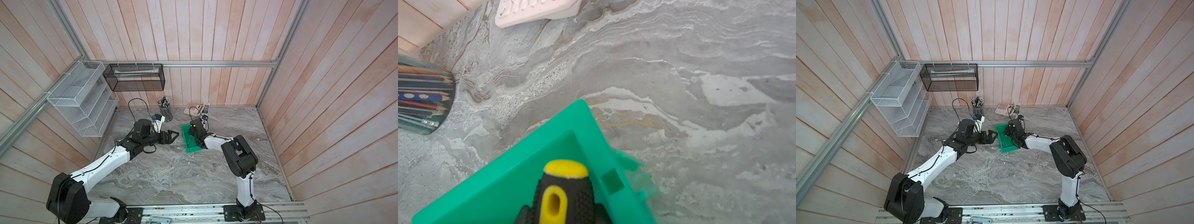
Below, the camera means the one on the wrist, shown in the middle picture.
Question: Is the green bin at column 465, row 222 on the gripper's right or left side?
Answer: left

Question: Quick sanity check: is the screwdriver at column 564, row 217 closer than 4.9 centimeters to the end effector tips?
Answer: yes

